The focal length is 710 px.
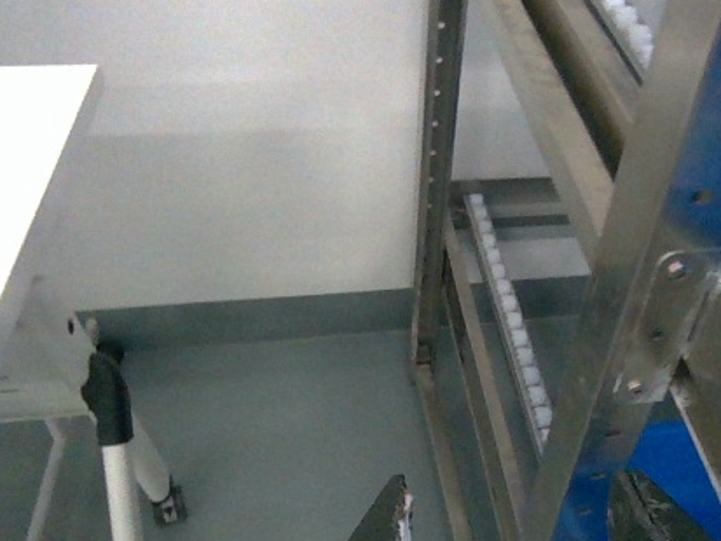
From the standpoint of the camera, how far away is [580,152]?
1.686 ft

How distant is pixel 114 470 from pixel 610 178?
2.027 ft

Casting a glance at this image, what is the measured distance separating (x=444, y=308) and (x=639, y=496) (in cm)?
113.7

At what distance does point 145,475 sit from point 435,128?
2.093ft

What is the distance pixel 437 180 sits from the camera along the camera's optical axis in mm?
1048

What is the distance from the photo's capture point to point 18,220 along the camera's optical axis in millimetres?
559

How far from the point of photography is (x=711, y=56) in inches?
12.33

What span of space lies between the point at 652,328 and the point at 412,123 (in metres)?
0.81

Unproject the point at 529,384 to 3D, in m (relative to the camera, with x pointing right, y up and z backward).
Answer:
(0.236, -0.160, -0.961)

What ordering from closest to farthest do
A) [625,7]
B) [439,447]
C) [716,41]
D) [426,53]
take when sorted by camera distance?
[716,41]
[625,7]
[426,53]
[439,447]

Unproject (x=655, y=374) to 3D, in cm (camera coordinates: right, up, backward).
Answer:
(19.7, -6.9, -44.8)

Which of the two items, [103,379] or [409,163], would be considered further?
[409,163]

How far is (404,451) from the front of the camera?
1.21 m

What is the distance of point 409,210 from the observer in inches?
50.19

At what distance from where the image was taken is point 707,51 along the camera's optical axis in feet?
1.03

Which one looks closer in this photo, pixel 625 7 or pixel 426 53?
pixel 625 7

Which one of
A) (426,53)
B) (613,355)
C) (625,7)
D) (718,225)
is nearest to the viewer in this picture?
(718,225)

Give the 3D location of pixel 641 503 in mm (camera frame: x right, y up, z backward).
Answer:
(35, -29, -82)

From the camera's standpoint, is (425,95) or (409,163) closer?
(425,95)

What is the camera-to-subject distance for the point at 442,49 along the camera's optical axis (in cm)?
93.3

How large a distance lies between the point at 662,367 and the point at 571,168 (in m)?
0.16

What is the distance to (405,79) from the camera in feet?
3.71

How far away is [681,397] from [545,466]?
0.518 ft
